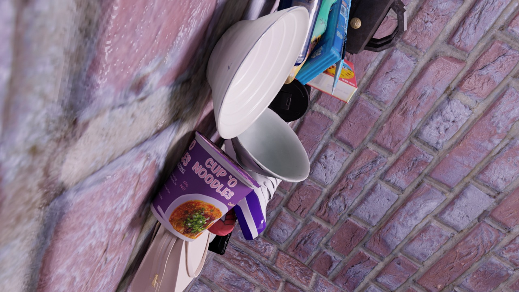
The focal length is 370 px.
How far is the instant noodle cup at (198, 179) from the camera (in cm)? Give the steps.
Edges: (230, 157), (167, 229)
Physical span ≈ 13.6 cm
Span in pixels = √((230 − 167)² + (229 − 157)²) = 96 px
Distance from the camera = focal length × physical span / span in pixels = 370 × 13.6 / 96 = 52.4 cm
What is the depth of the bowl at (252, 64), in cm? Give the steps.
Edges: (302, 6), (222, 138)
Physical span ≈ 18.4 cm
Span in pixels = √((302 − 222)² + (138 − 6)²) = 154 px
Distance from the camera = focal length × physical span / span in pixels = 370 × 18.4 / 154 = 44.2 cm
